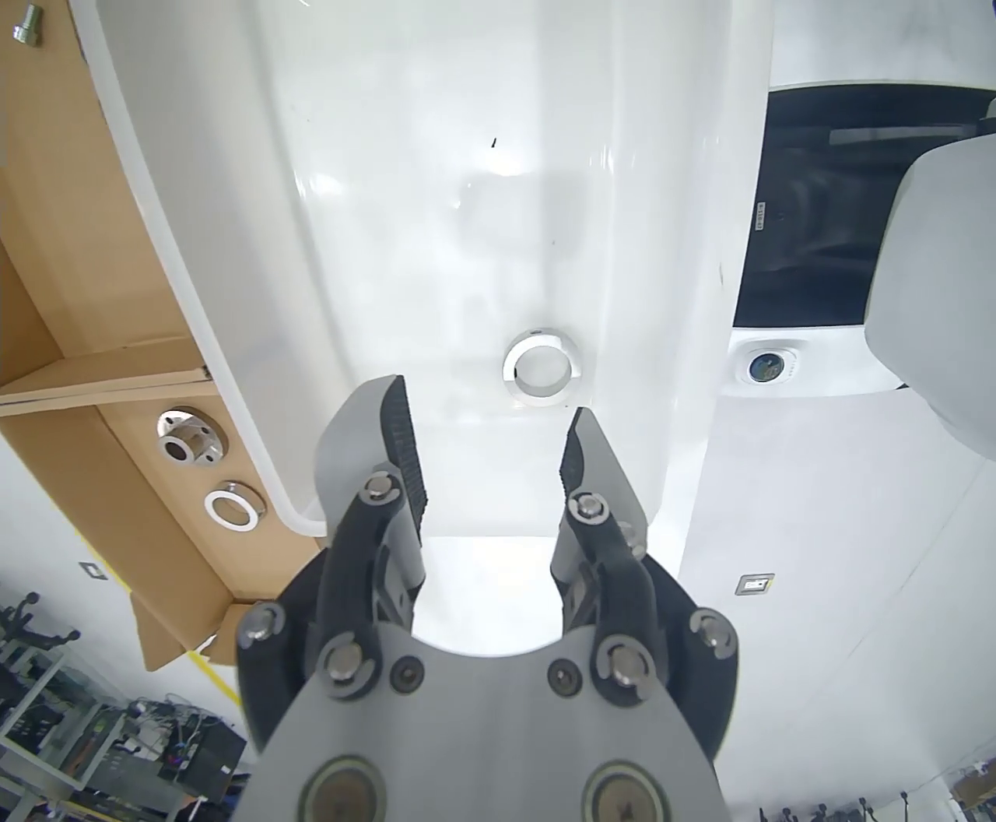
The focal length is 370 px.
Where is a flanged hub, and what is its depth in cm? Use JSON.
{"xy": [187, 444], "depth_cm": 28.2}
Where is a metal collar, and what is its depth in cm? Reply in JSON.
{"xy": [540, 369], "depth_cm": 24.2}
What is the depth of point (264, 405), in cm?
19.0
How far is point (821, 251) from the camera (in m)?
0.54
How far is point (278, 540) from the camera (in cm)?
36.4
